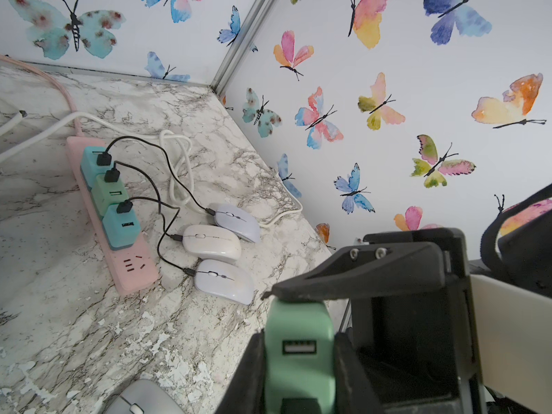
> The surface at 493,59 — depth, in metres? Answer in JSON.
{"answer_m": 0.444}
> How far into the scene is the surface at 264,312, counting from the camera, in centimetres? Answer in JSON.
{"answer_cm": 44.0}
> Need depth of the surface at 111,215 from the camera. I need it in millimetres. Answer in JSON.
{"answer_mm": 293}
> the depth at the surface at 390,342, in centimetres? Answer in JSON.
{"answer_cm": 12.7}
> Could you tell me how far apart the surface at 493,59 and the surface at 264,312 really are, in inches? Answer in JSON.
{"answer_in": 26.0}
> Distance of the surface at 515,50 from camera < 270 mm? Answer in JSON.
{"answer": false}
